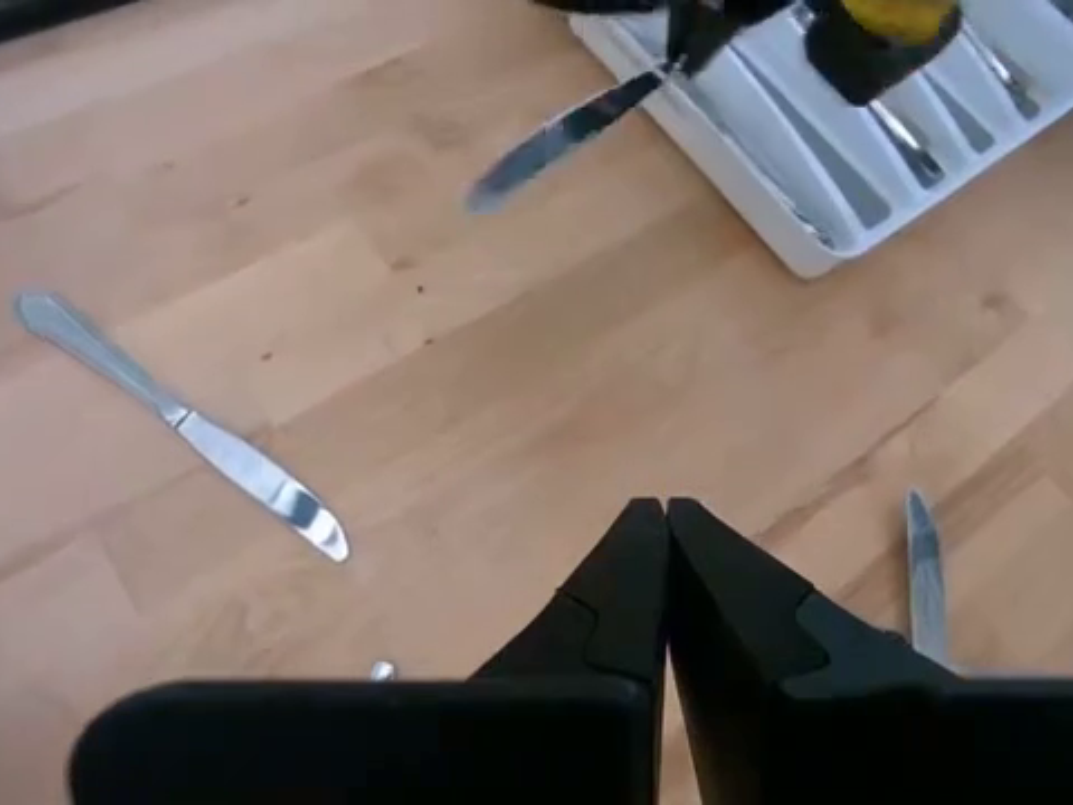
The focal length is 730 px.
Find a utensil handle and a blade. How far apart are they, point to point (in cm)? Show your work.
Utensil handle: pixel (52, 320), depth ≈ 36.9 cm
Blade: pixel (231, 455), depth ≈ 35.9 cm
Offset across the image ≈ 12.0 cm
Depth offset = 36.9 - 35.9 = 1.0 cm
Straight-line distance = sqrt(offset across the image^2 + depth offset^2) = sqrt(12.0^2 + 1.0^2) = 12.0 cm
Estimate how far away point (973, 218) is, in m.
0.493
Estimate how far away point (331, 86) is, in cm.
45.2
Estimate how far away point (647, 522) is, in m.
0.096
